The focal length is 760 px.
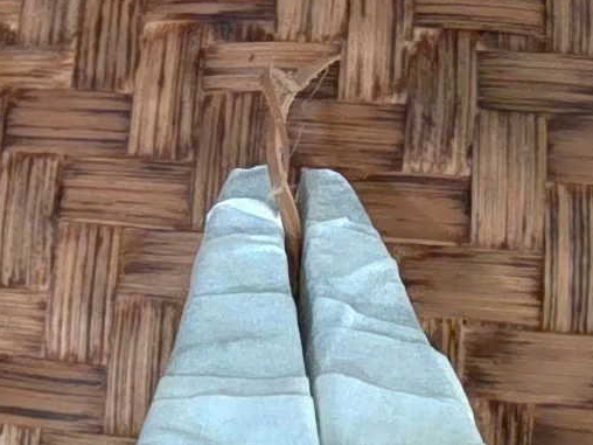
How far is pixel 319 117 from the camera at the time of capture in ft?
0.514

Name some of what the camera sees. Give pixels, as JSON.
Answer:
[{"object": "round reddish-brown woven bamboo lid", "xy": [521, 138]}]

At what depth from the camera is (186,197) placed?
159 millimetres

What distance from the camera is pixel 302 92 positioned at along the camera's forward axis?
0.517ft

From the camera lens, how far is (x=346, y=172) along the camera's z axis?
0.154m
